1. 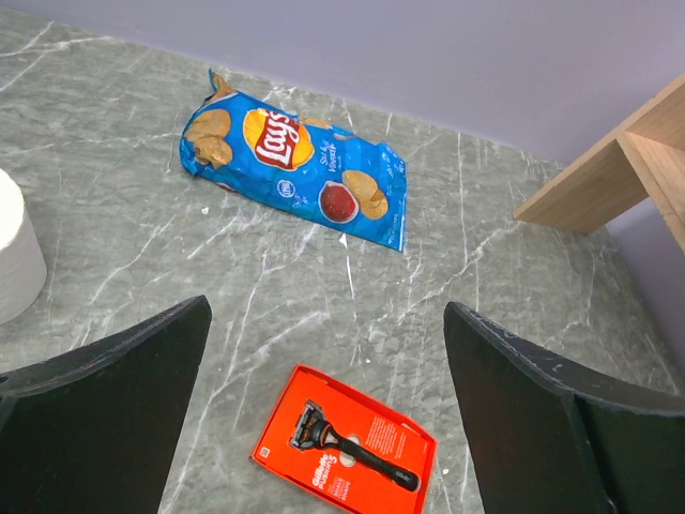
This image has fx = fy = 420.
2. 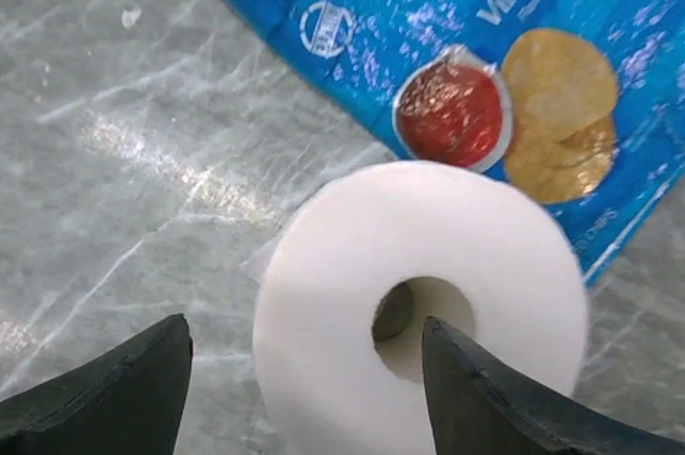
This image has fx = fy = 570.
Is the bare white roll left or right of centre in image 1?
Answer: left
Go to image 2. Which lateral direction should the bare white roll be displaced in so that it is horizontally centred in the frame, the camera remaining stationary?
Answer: left
